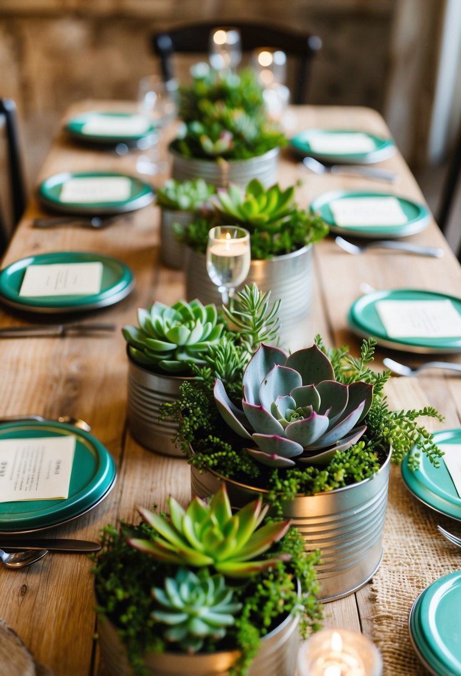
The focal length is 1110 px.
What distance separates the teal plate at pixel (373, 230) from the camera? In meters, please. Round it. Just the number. 1.75
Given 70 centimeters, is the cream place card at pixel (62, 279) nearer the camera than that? no
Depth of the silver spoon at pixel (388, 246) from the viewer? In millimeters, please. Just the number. 1744
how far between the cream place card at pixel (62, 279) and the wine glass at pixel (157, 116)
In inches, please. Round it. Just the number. 22
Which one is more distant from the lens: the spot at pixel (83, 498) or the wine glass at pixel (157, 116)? wine glass at pixel (157, 116)
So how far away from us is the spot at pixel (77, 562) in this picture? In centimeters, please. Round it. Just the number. 118
